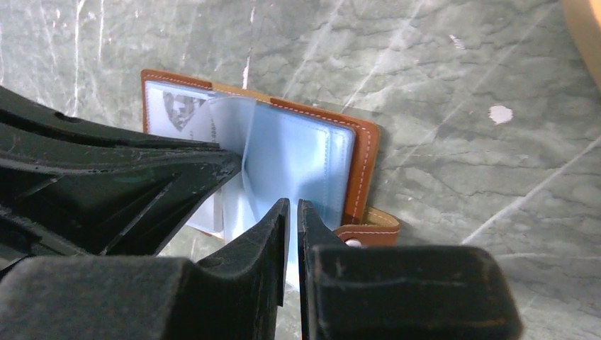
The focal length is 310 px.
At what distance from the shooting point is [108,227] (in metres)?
0.136

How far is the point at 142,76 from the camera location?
8.03 inches

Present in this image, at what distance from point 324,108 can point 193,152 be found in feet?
0.220

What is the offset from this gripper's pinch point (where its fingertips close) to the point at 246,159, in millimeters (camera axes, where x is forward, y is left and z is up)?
(21, 27, 24)

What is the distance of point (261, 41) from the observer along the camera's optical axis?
15.1 centimetres

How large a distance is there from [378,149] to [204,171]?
8.7 cm

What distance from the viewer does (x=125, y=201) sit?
13.8 centimetres

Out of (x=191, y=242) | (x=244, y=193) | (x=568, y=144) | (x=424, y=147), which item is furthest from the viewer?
(x=191, y=242)

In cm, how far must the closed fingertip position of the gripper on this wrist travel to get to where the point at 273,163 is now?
2.7

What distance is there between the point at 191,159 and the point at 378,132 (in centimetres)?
8.9

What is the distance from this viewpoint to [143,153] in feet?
0.437

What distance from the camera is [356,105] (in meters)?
0.136

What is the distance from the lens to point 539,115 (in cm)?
10.3

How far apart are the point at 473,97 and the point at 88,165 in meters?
0.144

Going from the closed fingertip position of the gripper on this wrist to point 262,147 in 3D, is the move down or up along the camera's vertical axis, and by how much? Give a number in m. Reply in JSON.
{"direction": "up", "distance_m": 0.030}

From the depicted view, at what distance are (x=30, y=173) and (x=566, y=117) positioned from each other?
18.0 cm

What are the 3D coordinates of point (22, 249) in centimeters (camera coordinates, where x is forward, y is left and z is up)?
(10.1, 9.4, -2.7)

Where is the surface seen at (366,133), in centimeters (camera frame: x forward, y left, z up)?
(13.5, -2.7, 1.5)

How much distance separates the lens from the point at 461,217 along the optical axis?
0.127m

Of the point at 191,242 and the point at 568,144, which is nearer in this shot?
the point at 568,144

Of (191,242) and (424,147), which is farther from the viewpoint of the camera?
(191,242)

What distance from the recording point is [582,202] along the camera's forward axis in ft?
0.343

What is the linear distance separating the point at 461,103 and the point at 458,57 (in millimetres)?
17

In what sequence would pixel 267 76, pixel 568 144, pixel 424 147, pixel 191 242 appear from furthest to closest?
pixel 191 242
pixel 267 76
pixel 424 147
pixel 568 144

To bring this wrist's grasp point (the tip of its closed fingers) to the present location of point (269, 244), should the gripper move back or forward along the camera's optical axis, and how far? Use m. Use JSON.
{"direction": "back", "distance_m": 0.058}

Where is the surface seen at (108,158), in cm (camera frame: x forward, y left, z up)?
(12.1, 7.8, 0.4)
